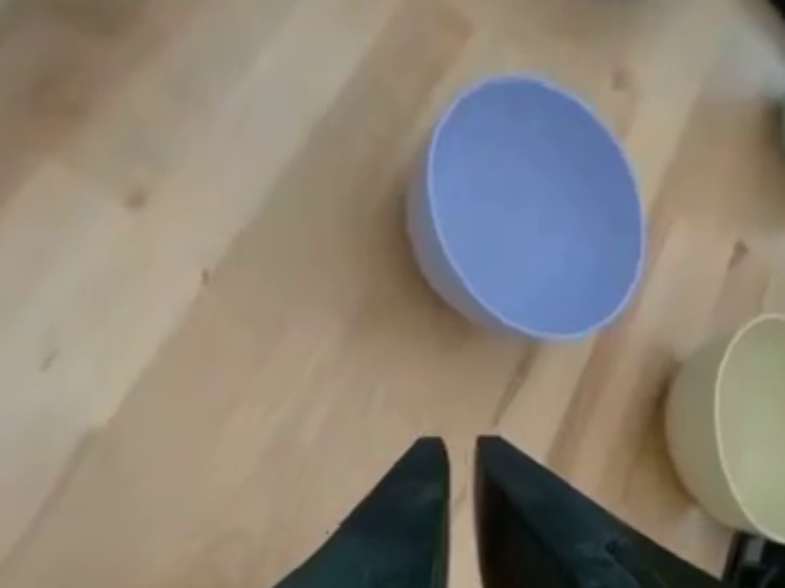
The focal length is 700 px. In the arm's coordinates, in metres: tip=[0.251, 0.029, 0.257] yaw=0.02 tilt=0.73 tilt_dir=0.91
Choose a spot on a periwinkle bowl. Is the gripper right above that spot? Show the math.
Periwinkle bowl: pixel (530, 204)
Where the gripper would land: (155, 476)
Error right in the image ≈ 0.210 m
Error up in the image ≈ 0.169 m
Image right, in the arm's axes = (cos(yaw), sin(yaw)) = (cos(0.02), sin(0.02)) = (1.000, 0.020)
Image up, in the arm's axes = (-sin(yaw), cos(yaw)) = (-0.020, 1.000)
Move = error right × image right + error up × image up = 0.210 × (1.000, 0.020) + 0.169 × (-0.020, 1.000) = (0.207, 0.173) m
Goal = tip + move = (0.251, 0.029) + (0.207, 0.173) = (0.458, 0.202) m
Length of the move = √(0.207² + 0.173²) = 0.270 m
Lined up (within 0.02 m)? 0.270 ≥ 0.02, so no
